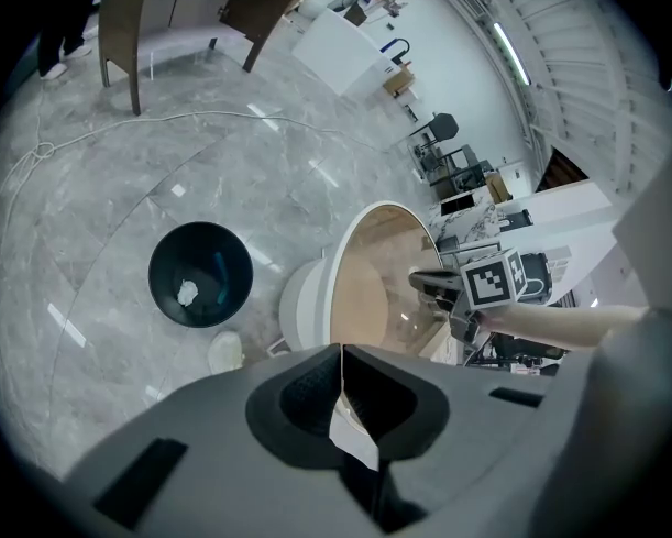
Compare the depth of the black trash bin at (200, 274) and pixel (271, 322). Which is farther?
Pixel (271, 322).
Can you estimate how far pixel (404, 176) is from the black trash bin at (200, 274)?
76.9 inches.
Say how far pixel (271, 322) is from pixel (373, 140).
67.1 inches.
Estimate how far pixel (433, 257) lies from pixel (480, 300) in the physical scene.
16.0 inches.
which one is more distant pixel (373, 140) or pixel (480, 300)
Pixel (373, 140).
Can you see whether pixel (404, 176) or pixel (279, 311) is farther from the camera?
Pixel (404, 176).
